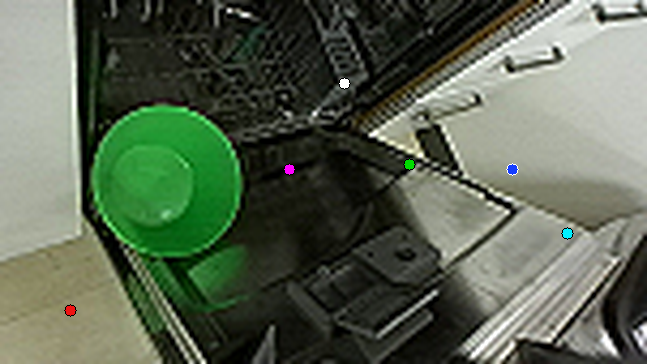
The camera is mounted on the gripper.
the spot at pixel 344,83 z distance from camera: 80.4 cm
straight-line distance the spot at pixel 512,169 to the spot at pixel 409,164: 55.2 cm
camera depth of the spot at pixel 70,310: 78.0 cm
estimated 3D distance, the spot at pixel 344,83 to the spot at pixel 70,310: 71.4 cm
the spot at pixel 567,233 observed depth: 55.0 cm
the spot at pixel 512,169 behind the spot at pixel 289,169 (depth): 33.4 cm
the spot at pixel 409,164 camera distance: 77.3 cm
